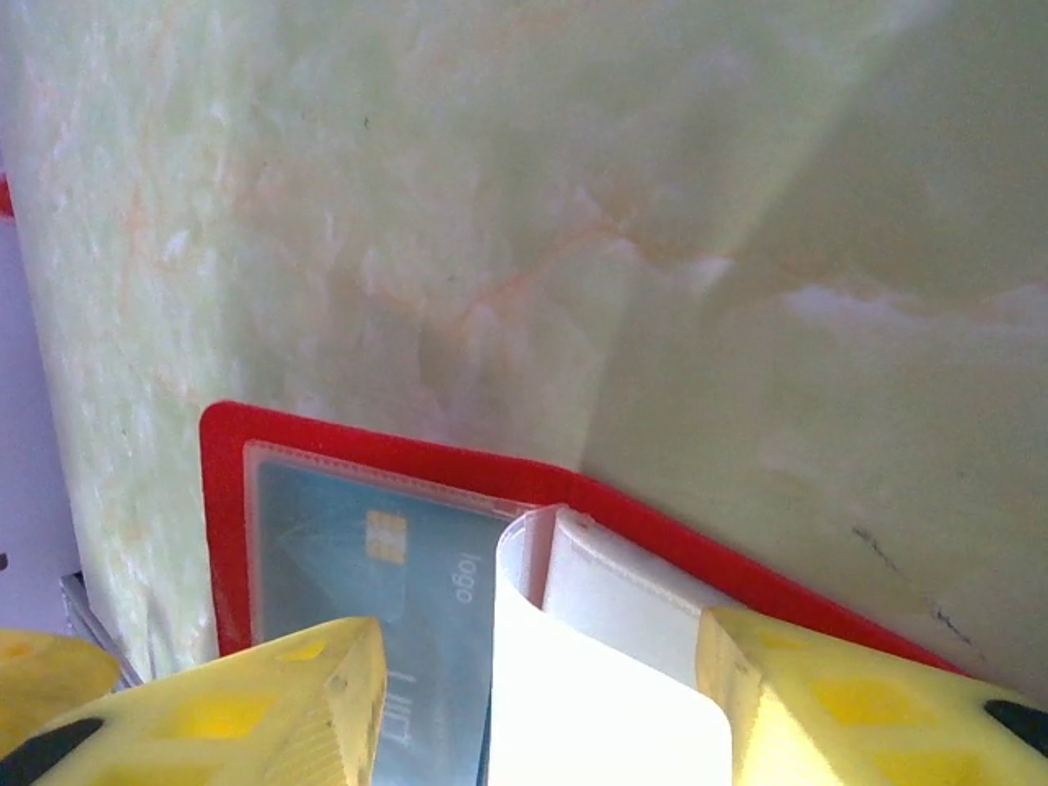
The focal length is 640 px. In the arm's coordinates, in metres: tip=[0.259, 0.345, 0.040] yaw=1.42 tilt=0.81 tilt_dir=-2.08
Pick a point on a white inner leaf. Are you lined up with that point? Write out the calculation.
White inner leaf: pixel (606, 688)
Going straight down, the gripper lands at: (598, 609)
Error right in the image ~ 0.003 m
Error up in the image ~ -0.012 m
Image right, in the arm's axes = (cos(yaw), sin(yaw)) = (cos(1.42), sin(1.42)) = (0.150, 0.989)
Image up, in the arm's axes = (-sin(yaw), cos(yaw)) = (-0.989, 0.150)
Move = error right * image right + error up * image up = 0.003 * (0.150, 0.989) + (-0.012) * (-0.989, 0.150) = (0.012, 0.001) m
New position = tip + move = (0.259, 0.345) + (0.012, 0.001) = (0.271, 0.346) m
Distance to move = sqrt(0.012**2 + 0.001**2) = 0.012 m
Lined up (within 0.02 m)? 0.012 < 0.02, so yes
